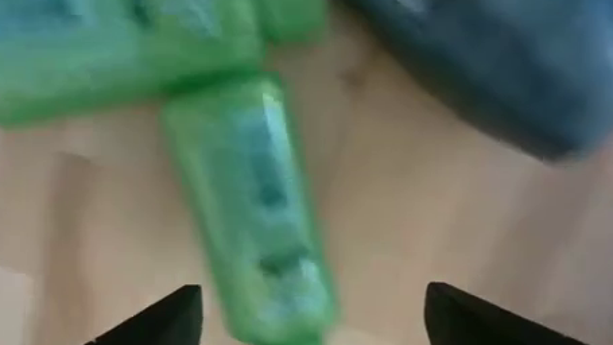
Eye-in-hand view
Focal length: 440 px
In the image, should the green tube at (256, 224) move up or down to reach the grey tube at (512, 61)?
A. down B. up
B.
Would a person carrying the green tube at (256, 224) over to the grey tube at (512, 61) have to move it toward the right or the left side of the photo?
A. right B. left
A.
